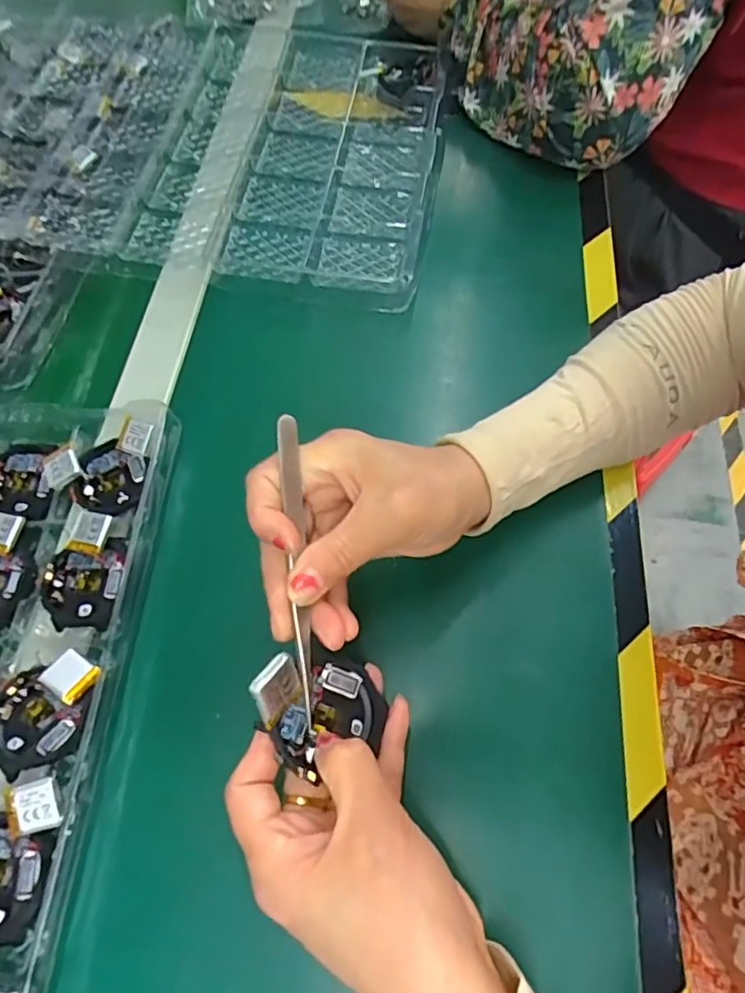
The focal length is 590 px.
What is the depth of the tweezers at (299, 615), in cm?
24.7
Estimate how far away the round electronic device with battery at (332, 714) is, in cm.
24.5
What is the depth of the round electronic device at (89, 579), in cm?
32.9
